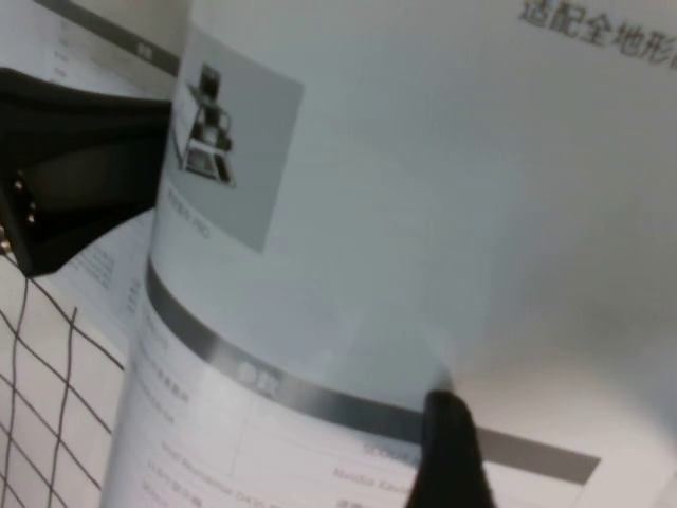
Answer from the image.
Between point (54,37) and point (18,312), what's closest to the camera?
point (54,37)

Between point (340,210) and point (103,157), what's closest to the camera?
point (340,210)

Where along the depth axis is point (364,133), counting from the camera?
4.4 inches

